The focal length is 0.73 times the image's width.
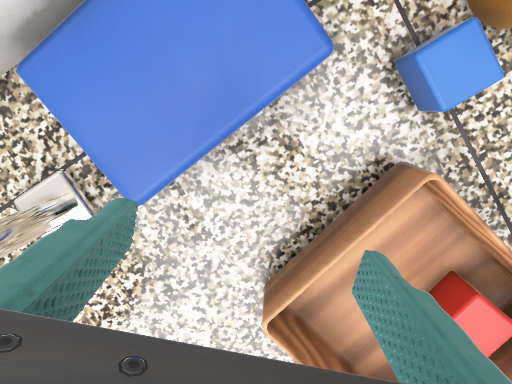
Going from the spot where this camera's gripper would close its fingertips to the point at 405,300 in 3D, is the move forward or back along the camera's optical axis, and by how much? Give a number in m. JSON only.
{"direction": "back", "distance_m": 0.045}

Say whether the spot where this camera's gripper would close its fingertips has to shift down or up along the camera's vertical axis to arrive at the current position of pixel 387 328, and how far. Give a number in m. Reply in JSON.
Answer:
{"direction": "down", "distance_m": 0.026}

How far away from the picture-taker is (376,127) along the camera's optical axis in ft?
1.084

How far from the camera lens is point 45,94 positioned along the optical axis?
0.282 meters

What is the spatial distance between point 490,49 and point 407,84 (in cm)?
6.2

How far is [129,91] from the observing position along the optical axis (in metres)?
0.279

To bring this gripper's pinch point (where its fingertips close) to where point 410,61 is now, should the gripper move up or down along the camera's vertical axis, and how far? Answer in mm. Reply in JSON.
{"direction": "up", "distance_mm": 125}

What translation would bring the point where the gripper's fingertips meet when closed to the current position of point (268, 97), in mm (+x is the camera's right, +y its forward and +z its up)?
(13, 93, 97)

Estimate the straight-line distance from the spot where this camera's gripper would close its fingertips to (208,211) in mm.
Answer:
175

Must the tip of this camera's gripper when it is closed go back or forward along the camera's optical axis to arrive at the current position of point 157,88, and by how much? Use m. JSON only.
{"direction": "forward", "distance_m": 0.094}

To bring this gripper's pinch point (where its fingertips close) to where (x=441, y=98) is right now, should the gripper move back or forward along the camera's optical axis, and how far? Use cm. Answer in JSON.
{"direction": "forward", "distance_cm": 9.2}

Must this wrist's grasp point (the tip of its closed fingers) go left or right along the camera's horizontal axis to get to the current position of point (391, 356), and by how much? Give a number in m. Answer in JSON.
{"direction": "right", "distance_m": 0.053}

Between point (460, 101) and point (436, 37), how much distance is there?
0.169 ft

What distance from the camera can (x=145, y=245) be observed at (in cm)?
36.4

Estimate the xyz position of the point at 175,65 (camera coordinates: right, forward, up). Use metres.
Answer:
(-0.058, 0.273, 0.092)

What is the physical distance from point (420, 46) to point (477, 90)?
5.4 cm

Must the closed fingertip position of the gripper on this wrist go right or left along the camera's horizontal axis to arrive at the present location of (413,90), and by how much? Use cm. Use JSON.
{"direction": "right", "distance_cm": 13.2}

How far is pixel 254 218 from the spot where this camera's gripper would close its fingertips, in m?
0.170

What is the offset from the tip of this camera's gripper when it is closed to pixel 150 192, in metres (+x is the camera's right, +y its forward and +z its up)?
(-0.079, 0.113, 0.027)

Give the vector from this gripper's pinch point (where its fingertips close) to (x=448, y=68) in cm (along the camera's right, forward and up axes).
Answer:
(14.2, 8.7, 11.6)
